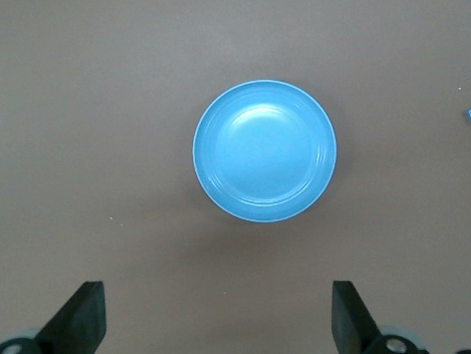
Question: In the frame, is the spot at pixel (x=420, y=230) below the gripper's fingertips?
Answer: No.

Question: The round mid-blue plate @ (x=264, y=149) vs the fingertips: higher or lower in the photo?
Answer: In the photo, the round mid-blue plate @ (x=264, y=149) appears higher than the fingertips.

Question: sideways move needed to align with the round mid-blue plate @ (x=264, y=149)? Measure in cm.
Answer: 3.8 centimetres right, approximately.

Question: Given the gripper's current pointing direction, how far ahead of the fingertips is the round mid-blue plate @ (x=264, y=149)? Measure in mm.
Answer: Something like 390 millimetres.

